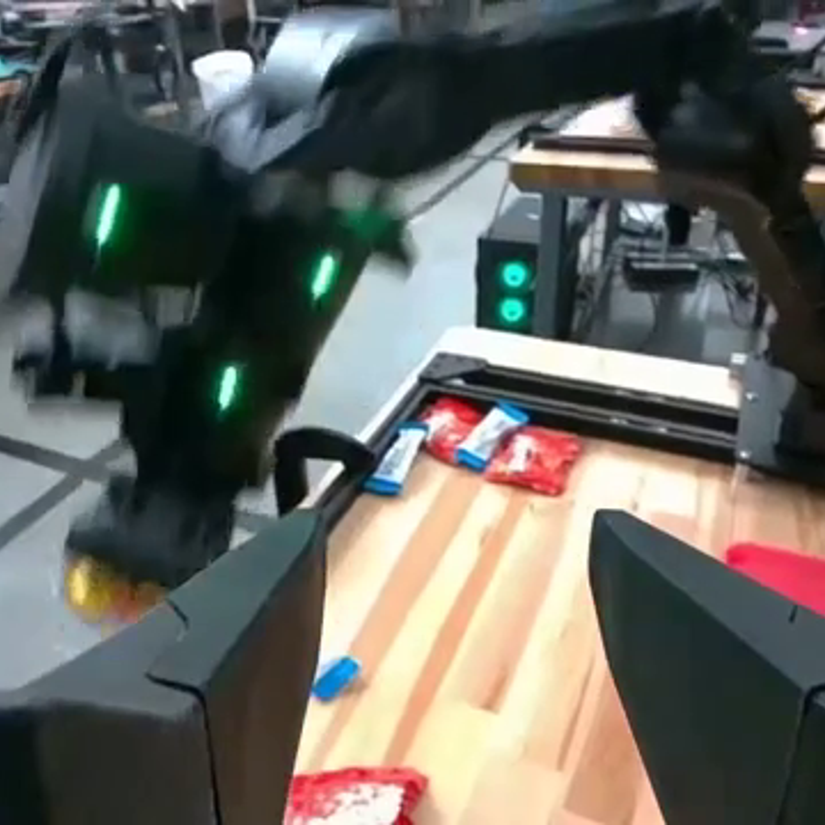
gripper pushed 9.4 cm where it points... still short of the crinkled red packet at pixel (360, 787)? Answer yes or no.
yes

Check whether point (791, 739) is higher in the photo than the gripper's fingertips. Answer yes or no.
no

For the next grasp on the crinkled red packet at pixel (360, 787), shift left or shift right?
left

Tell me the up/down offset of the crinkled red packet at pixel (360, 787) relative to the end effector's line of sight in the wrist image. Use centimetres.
down: 28.9 cm

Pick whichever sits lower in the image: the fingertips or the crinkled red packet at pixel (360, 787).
the crinkled red packet at pixel (360, 787)

